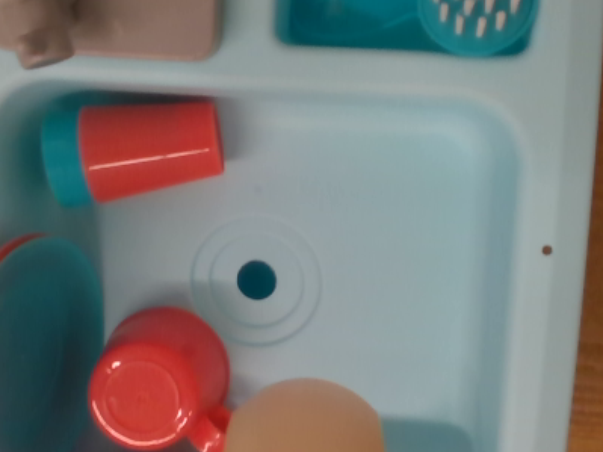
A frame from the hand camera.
> From where this photo was taken, how far away is pixel (529, 383) in centimetres?
35.1 centimetres
> Would pixel (478, 226) be more than 20 centimetres from the camera in this shot? Return a boolean.
true
> what is the distance from camera to pixel (310, 256) minus the distance to pixel (5, 61)
In centimetres, please.
6.8 centimetres
> Give me the range from the camera to pixel (103, 427). In centimetres, please.
38.2 centimetres
> Give me the range from the camera to pixel (105, 114). In centimetres, please.
37.2 centimetres
> What is the direct line distance between pixel (103, 427) and pixel (112, 266) in centimetres?
7.2 centimetres
> Need depth of pixel (112, 266) from the camera. In centimetres, please.
41.4 centimetres
